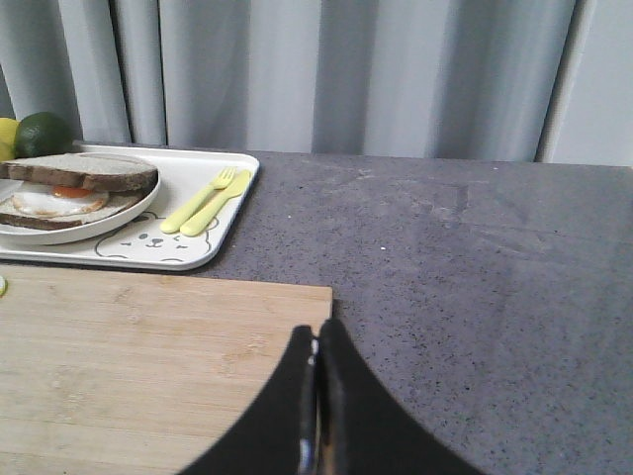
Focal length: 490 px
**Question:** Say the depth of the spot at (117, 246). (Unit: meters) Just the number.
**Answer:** 0.494

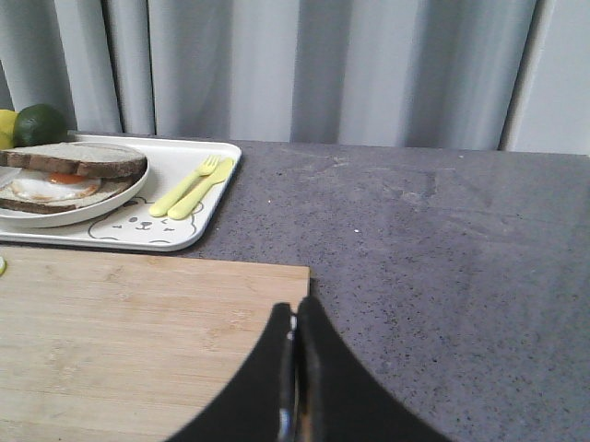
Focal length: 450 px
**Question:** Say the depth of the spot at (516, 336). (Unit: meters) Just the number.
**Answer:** 0.371

